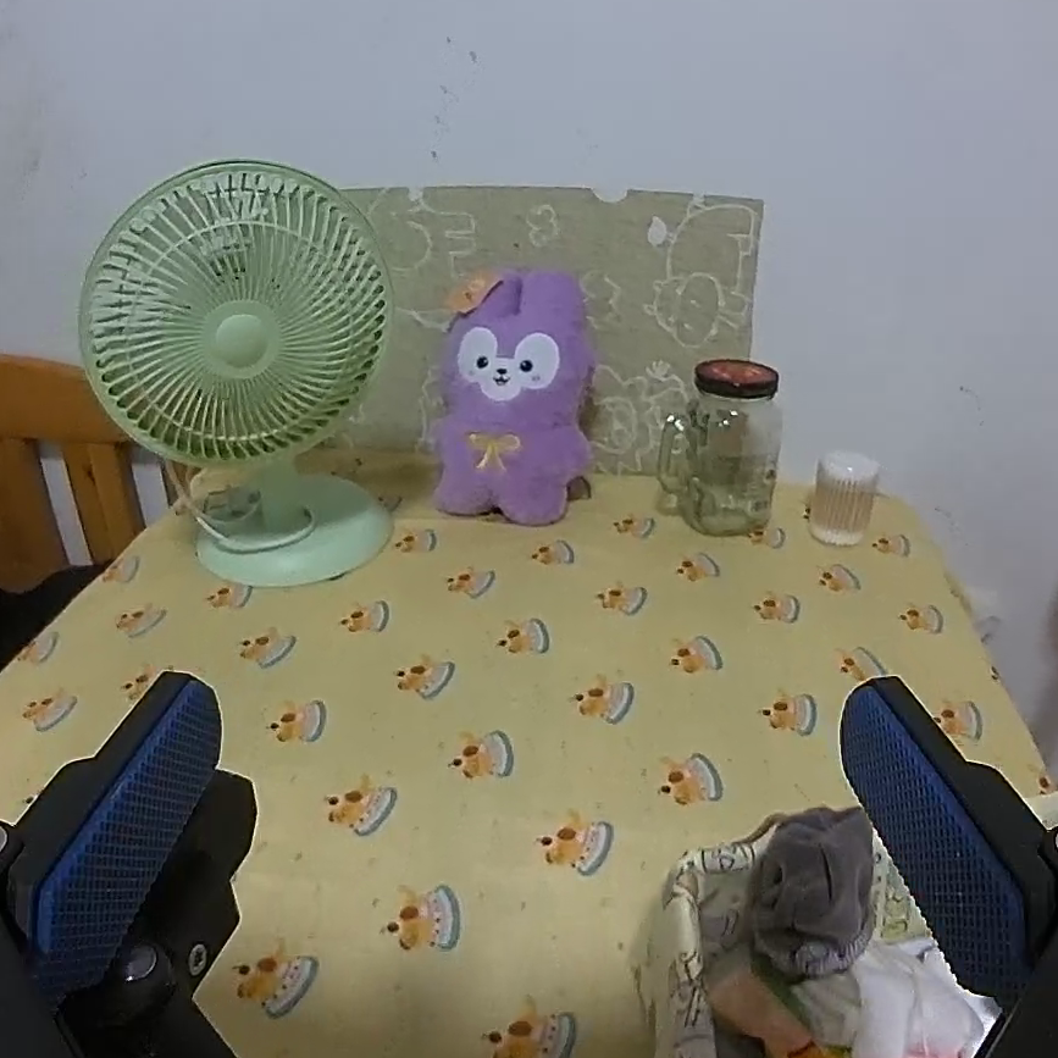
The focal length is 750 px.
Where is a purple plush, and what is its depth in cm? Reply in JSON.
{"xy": [515, 402], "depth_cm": 62.8}
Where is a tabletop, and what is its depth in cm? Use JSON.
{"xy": [487, 731], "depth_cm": 42.5}
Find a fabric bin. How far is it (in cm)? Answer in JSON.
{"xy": [688, 1000], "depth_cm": 17.9}
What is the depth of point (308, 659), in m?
0.481
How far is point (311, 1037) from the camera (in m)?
0.240
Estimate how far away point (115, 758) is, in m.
0.082
